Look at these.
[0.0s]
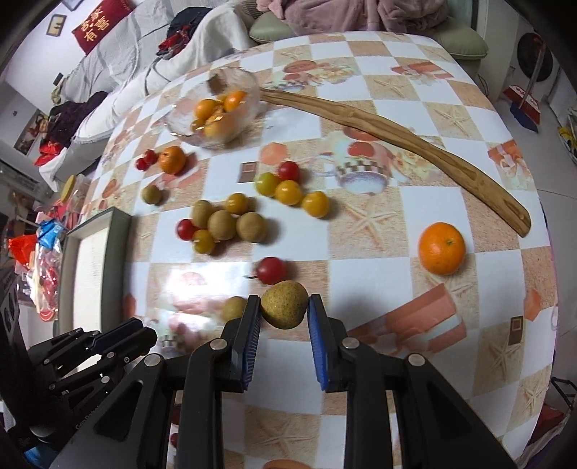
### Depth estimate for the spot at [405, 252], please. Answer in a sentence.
Measured from the camera, the spot at [405, 252] is 15.4 cm away.

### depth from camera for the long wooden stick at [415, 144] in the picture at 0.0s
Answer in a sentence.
From where the picture was taken, the long wooden stick at [415, 144] in the picture at 0.0s is about 16.5 cm away.

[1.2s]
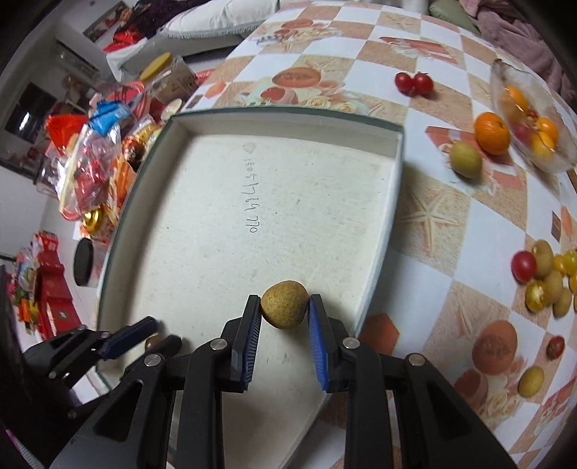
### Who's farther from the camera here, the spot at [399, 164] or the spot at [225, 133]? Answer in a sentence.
Checking the spot at [399, 164] against the spot at [225, 133], the farther from the camera turns out to be the spot at [225, 133].

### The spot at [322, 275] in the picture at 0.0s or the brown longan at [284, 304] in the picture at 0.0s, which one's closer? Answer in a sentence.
When the brown longan at [284, 304] in the picture at 0.0s and the spot at [322, 275] in the picture at 0.0s are compared by distance to the camera, the closer is the brown longan at [284, 304] in the picture at 0.0s.

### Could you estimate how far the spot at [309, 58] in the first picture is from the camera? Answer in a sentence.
The scene depth at the spot at [309, 58] in the first picture is 25.6 cm.

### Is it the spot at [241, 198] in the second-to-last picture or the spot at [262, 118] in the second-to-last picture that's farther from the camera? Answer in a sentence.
Between the spot at [241, 198] in the second-to-last picture and the spot at [262, 118] in the second-to-last picture, the object deeper in the scene is the spot at [262, 118] in the second-to-last picture.

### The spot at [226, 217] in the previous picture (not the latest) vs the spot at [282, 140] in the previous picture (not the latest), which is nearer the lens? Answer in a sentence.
Between the spot at [282, 140] in the previous picture (not the latest) and the spot at [226, 217] in the previous picture (not the latest), the nearer to the camera turns out to be the spot at [226, 217] in the previous picture (not the latest).

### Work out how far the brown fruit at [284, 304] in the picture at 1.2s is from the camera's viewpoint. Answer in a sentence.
The distance from the camera to the brown fruit at [284, 304] in the picture at 1.2s is 10.7 cm.

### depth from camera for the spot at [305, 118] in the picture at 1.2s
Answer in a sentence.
The depth of the spot at [305, 118] in the picture at 1.2s is 13.6 cm.

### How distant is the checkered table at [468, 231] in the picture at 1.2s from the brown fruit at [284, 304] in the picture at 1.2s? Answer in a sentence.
Taking depth into account, the brown fruit at [284, 304] in the picture at 1.2s and the checkered table at [468, 231] in the picture at 1.2s are 13.4 cm apart.

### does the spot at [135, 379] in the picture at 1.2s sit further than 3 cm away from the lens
Yes.

